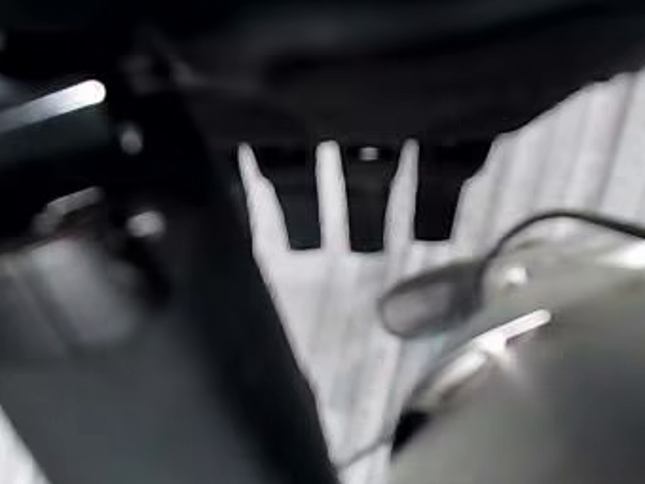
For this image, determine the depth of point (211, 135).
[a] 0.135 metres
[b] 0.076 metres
[b] 0.076 metres
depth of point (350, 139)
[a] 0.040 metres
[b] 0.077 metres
[b] 0.077 metres
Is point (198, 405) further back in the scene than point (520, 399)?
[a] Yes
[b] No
[b] No
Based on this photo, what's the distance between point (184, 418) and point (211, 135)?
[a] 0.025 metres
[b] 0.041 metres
[b] 0.041 metres
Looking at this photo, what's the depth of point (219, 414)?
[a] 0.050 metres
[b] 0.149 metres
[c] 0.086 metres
[c] 0.086 metres
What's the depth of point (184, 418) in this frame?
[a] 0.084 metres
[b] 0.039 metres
[a] 0.084 metres
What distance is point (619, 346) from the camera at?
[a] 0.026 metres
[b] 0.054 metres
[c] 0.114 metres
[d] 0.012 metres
[c] 0.114 metres
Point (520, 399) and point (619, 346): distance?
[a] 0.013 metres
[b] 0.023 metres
[b] 0.023 metres
